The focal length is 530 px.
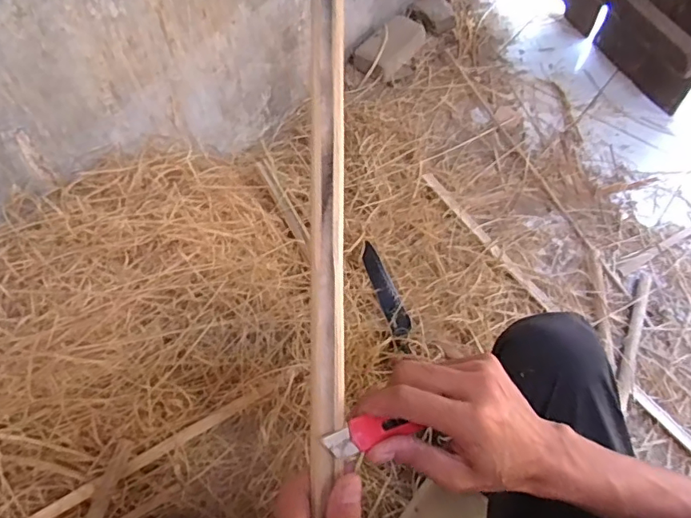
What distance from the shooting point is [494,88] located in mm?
1406

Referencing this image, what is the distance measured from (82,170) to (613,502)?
3.085ft

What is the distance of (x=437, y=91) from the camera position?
1399 millimetres

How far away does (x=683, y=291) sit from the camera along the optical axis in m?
1.083

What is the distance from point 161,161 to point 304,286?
34.4cm

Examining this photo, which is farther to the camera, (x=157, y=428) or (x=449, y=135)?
(x=449, y=135)

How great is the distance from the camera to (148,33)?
934mm

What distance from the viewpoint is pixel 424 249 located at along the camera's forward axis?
1.096 m

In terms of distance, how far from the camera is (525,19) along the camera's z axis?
1.609 metres

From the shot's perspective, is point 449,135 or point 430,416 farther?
point 449,135

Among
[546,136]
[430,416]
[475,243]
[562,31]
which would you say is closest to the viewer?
[430,416]

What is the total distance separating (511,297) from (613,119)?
0.625 meters

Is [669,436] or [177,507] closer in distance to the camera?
[177,507]

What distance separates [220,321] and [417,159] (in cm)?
61.5

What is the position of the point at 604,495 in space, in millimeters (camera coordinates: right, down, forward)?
(187, 170, 370)

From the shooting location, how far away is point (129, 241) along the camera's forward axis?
0.898 m

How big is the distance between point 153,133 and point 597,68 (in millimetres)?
1161

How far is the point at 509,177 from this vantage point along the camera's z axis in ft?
4.109

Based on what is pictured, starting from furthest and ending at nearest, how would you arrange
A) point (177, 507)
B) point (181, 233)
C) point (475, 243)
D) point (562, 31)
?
1. point (562, 31)
2. point (475, 243)
3. point (181, 233)
4. point (177, 507)

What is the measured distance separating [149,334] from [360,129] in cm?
69.0

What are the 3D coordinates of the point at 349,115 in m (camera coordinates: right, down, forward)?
(0.010, -0.350, 1.312)

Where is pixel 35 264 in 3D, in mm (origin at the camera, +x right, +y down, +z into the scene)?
(-492, 10, 860)

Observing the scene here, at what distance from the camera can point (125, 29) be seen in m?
0.893
